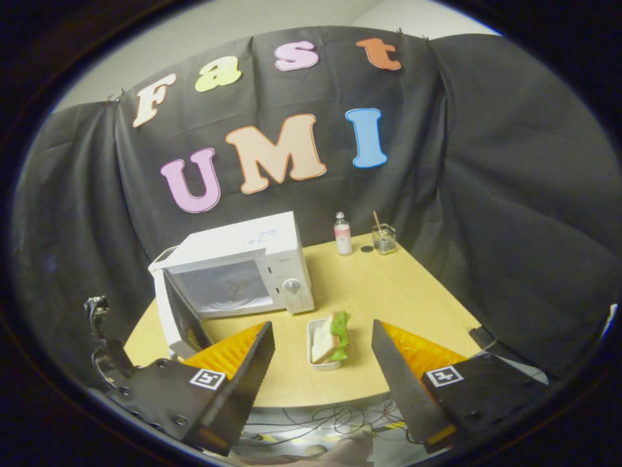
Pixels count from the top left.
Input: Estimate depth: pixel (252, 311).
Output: ~0.579 m
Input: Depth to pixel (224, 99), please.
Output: ~0.639 m
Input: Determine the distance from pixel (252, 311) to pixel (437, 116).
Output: ~1.229 m
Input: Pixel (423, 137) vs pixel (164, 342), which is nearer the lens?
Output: Pixel (164, 342)
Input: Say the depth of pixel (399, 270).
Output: ~0.668 m
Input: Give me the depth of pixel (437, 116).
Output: ~0.727 m
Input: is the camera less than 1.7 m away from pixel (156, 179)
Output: Yes
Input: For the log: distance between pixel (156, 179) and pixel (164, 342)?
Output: ~0.784 m
